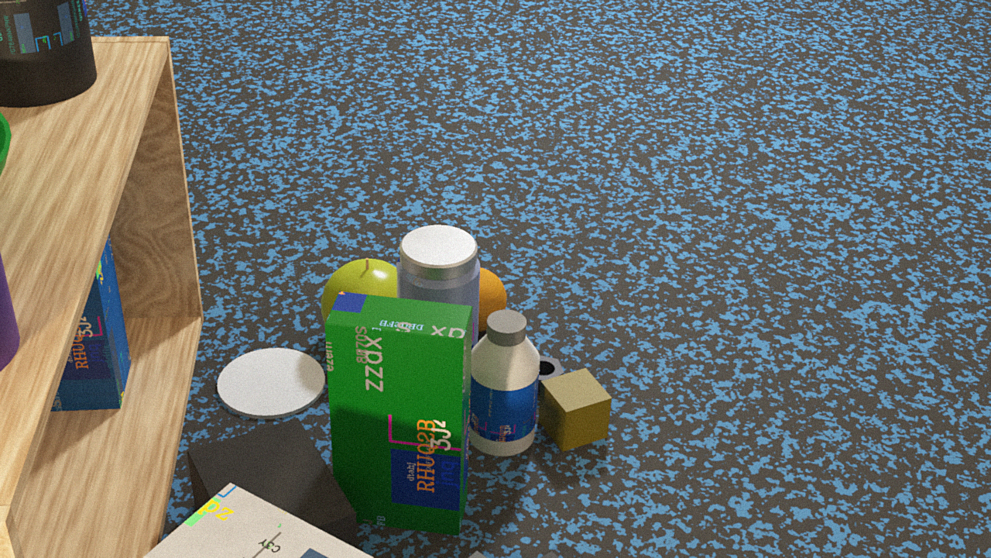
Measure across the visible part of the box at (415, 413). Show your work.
Physical size ≈ 9.6 cm
Edges: (330, 411), (469, 415)
Size in the image = sqrt((469 - 330)^2 + (415 - 411)^2) = 139 px
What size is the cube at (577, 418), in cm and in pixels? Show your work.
Physical size ≈ 5.7 cm
Edges: (564, 374), (585, 443)
Size in the image = sqrt((585 - 564)^2 + (443 - 374)^2) = 72 px
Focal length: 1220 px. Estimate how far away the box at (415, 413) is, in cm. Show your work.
Depth = focal length * physical size / size in the image = 1220 * 9.6 / 139 = 84.3 cm
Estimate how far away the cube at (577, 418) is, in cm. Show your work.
Depth = focal length * physical size / size in the image = 1220 * 5.7 / 72 = 96.6 cm
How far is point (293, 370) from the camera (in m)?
1.038
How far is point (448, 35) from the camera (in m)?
1.647
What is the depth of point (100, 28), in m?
1.625
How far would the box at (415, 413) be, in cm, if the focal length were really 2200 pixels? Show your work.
Depth = focal length * physical size / size in the image = 2200 * 9.6 / 139 = 151.9 cm
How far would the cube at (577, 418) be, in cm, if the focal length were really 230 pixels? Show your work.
Depth = focal length * physical size / size in the image = 230 * 5.7 / 72 = 18.2 cm
